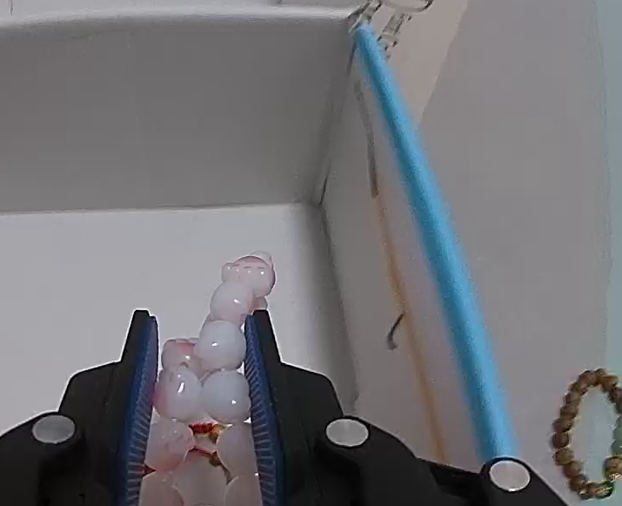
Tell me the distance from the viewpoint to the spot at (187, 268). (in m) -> 0.263 m
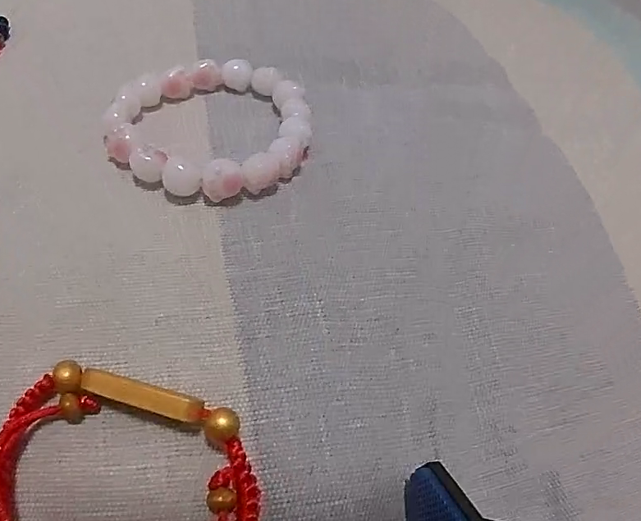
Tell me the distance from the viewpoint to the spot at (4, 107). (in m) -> 0.164 m
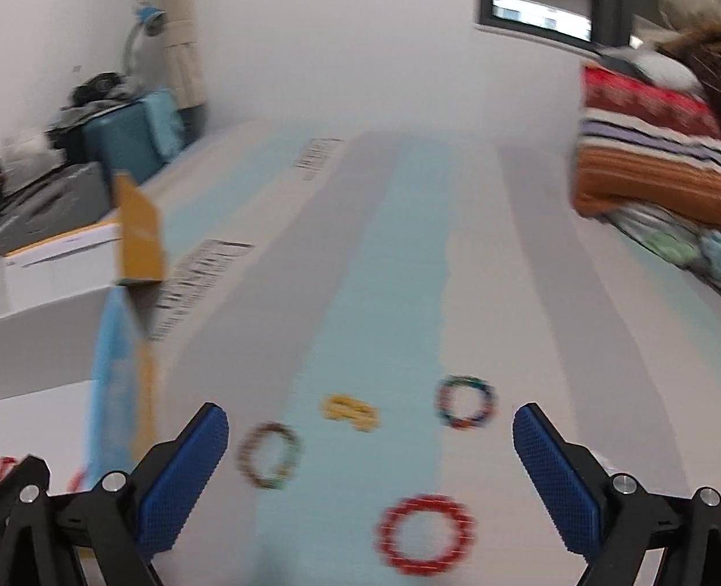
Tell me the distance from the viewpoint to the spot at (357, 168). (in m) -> 0.873 m
